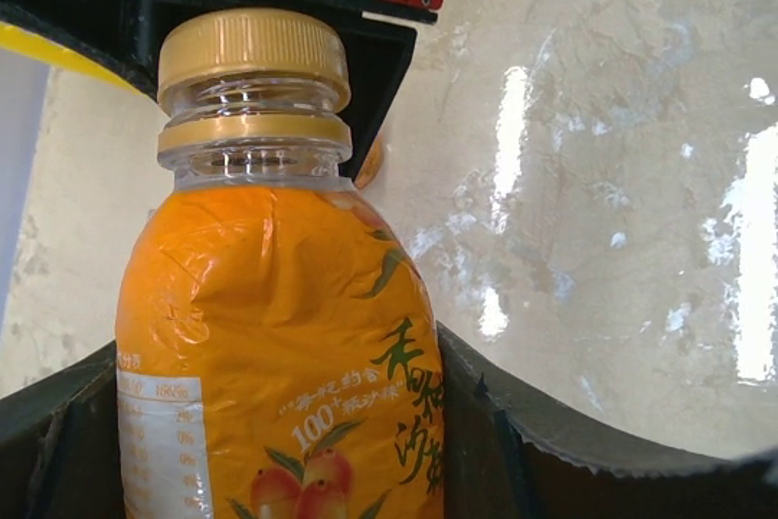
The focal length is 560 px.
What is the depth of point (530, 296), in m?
0.39
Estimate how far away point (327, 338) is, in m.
0.10
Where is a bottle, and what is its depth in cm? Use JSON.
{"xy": [280, 364], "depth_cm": 9.2}
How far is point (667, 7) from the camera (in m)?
0.38
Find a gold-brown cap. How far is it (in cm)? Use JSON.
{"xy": [241, 39], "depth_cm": 10.0}
